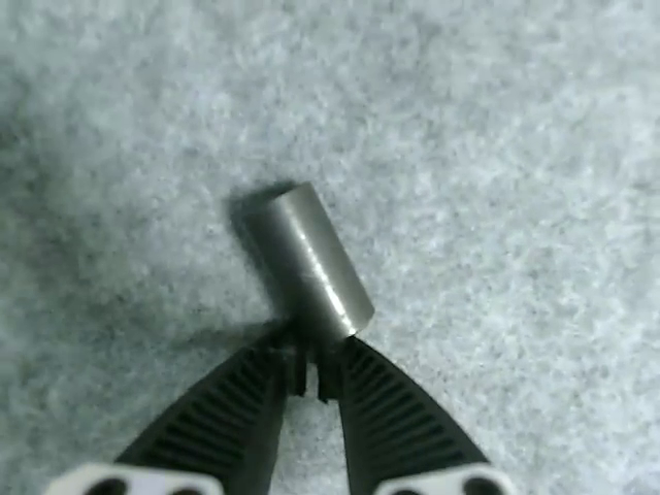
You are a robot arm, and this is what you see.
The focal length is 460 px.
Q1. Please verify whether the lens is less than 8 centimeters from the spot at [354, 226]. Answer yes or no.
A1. No

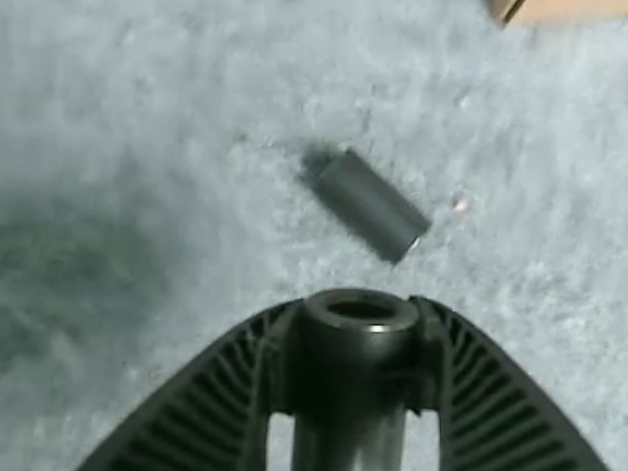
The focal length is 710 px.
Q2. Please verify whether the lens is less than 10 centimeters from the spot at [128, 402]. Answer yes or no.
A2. No

